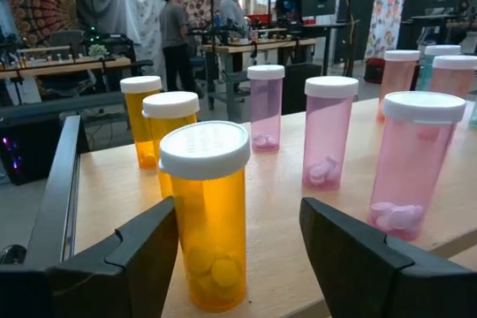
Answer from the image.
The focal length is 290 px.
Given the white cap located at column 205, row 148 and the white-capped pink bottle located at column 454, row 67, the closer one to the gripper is the white cap.
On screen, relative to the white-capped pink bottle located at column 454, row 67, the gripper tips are lower.
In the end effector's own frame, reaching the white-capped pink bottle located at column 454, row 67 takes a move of 0.153 m to the right, 0.049 m up and 0.111 m forward.
